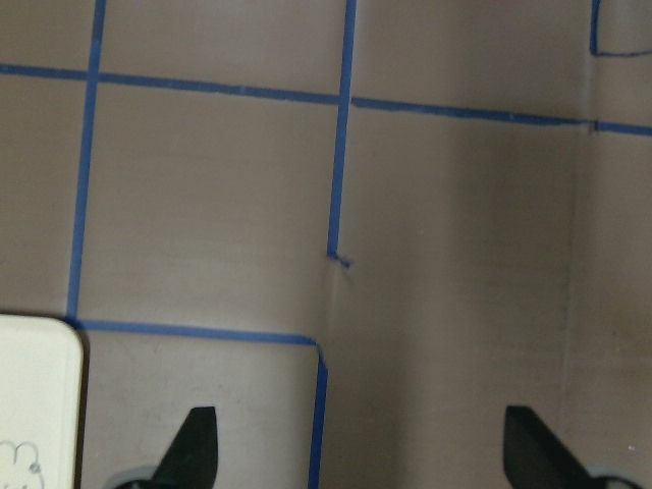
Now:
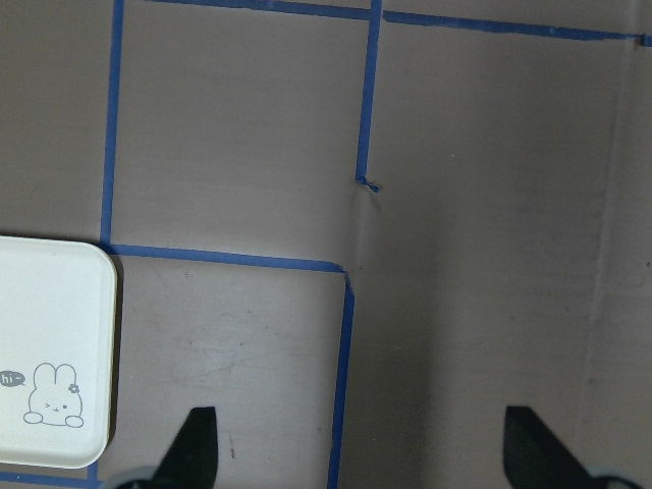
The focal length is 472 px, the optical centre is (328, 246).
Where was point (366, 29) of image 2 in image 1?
[335, 113]
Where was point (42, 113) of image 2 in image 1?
[12, 187]
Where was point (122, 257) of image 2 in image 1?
[89, 332]
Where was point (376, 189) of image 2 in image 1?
[347, 264]
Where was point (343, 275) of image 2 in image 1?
[316, 348]
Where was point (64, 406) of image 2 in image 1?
[24, 487]
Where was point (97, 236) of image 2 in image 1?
[63, 311]
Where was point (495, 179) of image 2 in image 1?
[463, 253]
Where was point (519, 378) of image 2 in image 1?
[491, 450]
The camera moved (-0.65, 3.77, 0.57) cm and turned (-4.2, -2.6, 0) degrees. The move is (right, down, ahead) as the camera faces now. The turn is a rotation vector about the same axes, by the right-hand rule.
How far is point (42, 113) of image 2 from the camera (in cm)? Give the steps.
Same point in image 1: (12, 187)
Lens distortion: small
With the camera's turn undone = (12, 187) rotated by (4.2, 2.6, 0) degrees = (39, 154)
Disparity in y = 154 - 113 = 41 px
Pixels from centre = 154 - 246 = -92 px
Depth = (focal length · move down - pixels from centre · move ahead) / disparity = (472 · 3.77 - (-92) · 0.57) / 41 = (1779.44 - (-52.44)) / 41 = 1831.88 / 41 = 44.7 cm
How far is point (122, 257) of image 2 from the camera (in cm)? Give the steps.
Same point in image 1: (89, 332)
Lens distortion: small
With the camera's turn undone = (89, 332) rotated by (4.2, 2.6, 0) degrees = (118, 295)
Disparity in y = 295 - 257 = 38 px
Pixels from centre = 295 - 246 = 49 px
Depth = (focal length · move down - pixels from centre · move ahead) / disparity = (472 · 3.77 - 49 · 0.57) / 38 = (1779.44 - 27.93) / 38 = 1751.51 / 38 = 46.1 cm
